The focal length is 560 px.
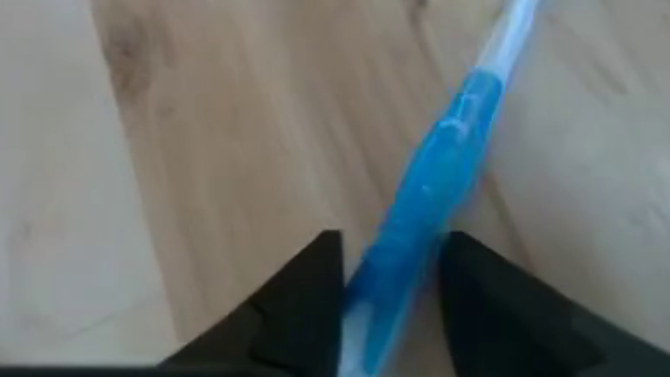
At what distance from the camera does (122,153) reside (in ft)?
0.353

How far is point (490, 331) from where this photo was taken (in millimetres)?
78

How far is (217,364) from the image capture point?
0.197ft

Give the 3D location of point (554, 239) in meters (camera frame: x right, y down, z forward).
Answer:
(0.032, 0.007, 0.082)

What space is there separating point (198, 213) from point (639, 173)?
7.1cm

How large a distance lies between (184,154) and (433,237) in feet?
0.156

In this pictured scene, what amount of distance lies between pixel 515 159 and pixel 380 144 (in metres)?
0.021

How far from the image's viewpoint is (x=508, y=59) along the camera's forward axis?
0.085 meters

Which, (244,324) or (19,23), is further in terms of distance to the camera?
(19,23)

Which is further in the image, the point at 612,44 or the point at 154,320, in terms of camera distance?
the point at 154,320

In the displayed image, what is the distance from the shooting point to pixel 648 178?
78 mm

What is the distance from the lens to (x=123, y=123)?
10.9 cm

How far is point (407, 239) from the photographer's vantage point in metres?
0.088

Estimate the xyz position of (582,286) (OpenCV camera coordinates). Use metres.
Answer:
(0.035, 0.014, 0.080)

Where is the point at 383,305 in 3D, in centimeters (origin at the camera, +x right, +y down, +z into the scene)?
(0.8, 1.8, 8.8)

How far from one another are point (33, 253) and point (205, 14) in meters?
0.058

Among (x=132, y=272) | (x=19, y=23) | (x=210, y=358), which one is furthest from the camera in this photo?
(x=19, y=23)

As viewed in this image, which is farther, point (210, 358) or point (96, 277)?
point (96, 277)

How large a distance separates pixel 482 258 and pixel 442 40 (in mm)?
35

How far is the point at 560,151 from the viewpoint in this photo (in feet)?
0.269

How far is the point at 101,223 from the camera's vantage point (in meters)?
0.106

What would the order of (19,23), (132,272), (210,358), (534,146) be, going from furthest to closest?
(19,23)
(132,272)
(534,146)
(210,358)
